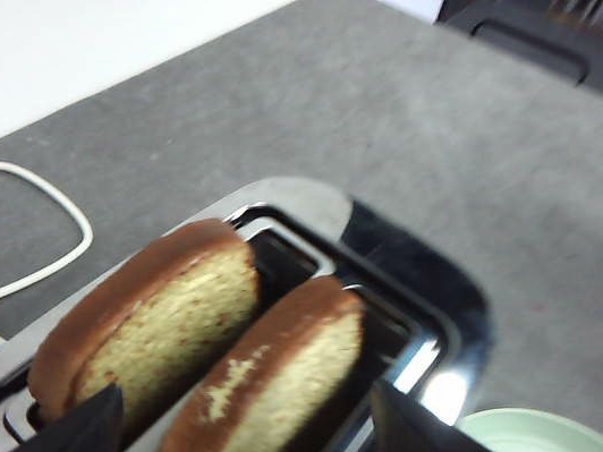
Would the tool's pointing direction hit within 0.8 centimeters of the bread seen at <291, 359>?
Nope.
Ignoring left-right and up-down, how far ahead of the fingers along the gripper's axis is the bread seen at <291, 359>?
4.5 centimeters.
